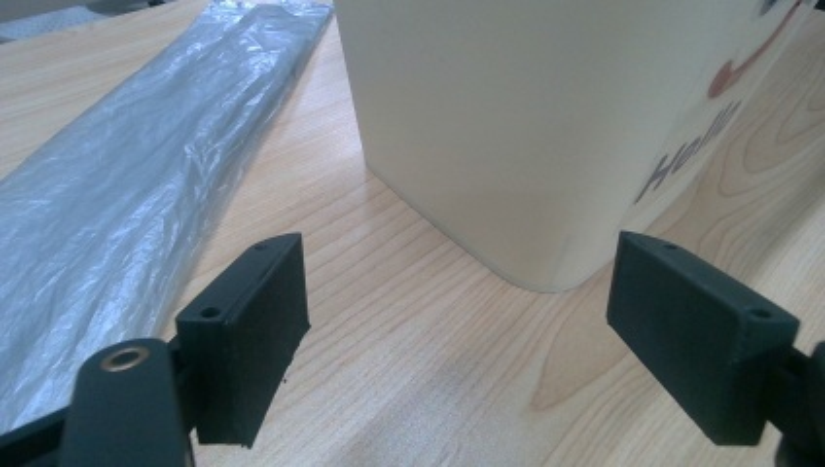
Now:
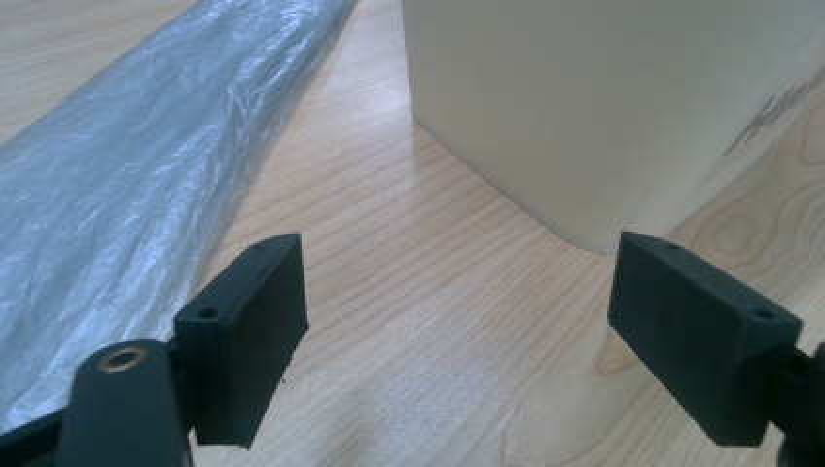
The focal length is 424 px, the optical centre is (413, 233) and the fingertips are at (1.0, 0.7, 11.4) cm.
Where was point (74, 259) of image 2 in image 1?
[31, 328]
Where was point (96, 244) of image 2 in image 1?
[53, 311]
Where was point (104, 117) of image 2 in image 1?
[63, 180]
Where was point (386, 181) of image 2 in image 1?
[340, 230]
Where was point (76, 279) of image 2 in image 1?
[33, 349]
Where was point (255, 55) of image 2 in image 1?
[213, 111]
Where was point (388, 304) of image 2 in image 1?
[339, 353]
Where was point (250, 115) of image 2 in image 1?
[207, 172]
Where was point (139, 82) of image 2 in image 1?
[99, 142]
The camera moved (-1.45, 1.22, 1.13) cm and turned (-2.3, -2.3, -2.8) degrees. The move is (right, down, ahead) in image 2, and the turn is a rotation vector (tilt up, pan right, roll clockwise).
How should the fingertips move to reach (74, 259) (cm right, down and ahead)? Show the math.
In image 1: (31, 328)
Lens distortion: small
Corrected for the turn = (31, 328) rotated by (2.3, 2.3, 2.8) degrees = (60, 290)
Shift in y = 290 - 259 = 31 px
Pixels from centre = 290 - 233 = 57 px
Depth = (focal length * move down - pixels from centre * move ahead) / shift = (424 * 1.22 - 57 * 1.13) / 31 = (517.28 - 64.41) / 31 = 452.87 / 31 = 14.6 cm
Right of the camera = (x - centre x) * depth / focal length = (74 - 413) * 14.6 / 424 = -11.7 cm
Down from the camera = (y - centre y) * depth / focal length = (259 - 233) * 14.6 / 424 = 0.9 cm
Offset = (right, down, depth) - fingertips = (-11.7, 0.9, 14.6) - (1.0, 0.7, 11.4) = (-12.7, 0.2, 3.2) cm
Would closing now pinch that exact spot? no
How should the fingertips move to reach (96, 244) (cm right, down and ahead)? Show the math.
In image 1: (53, 311)
Lens distortion: small
Corrected for the turn = (53, 311) rotated by (2.3, 2.3, 2.8) degrees = (80, 275)
Shift in y = 275 - 244 = 31 px
Pixels from centre = 275 - 233 = 42 px
Depth = (focal length * move down - pixels from centre * move ahead) / shift = (424 * 1.22 - 42 * 1.13) / 31 = (517.28 - 47.46) / 31 = 469.82 / 31 = 15.2 cm
Right of the camera = (x - centre x) * depth / focal length = (96 - 413) * 15.2 / 424 = -11.4 cm
Down from the camera = (y - centre y) * depth / focal length = (244 - 233) * 15.2 / 424 = 0.4 cm
Offset = (right, down, depth) - fingertips = (-11.4, 0.4, 15.2) - (1.0, 0.7, 11.4) = (-12.4, -0.3, 3.8) cm
Would closing now pinch that exact spot? no
